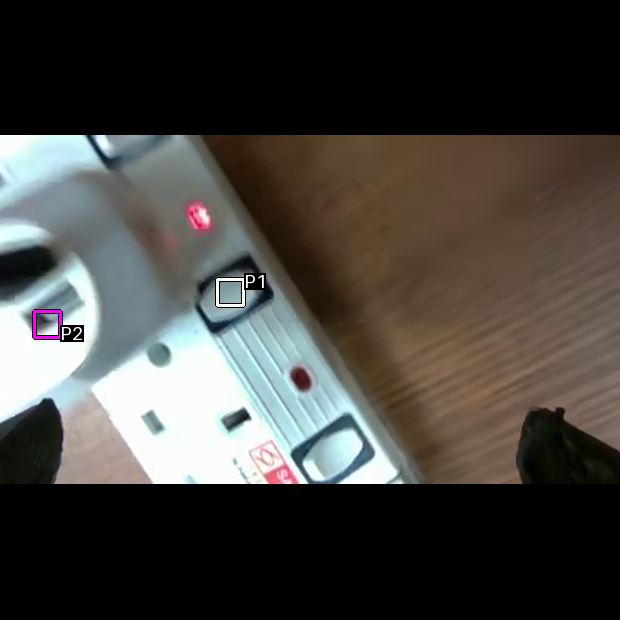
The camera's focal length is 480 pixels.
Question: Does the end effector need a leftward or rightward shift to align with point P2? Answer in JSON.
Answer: {"value": "left"}

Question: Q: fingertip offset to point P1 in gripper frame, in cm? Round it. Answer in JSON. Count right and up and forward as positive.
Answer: {"right_cm": -2, "up_cm": 1, "forward_cm": 4}

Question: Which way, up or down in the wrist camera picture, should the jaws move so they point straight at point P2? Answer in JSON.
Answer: {"value": "up"}

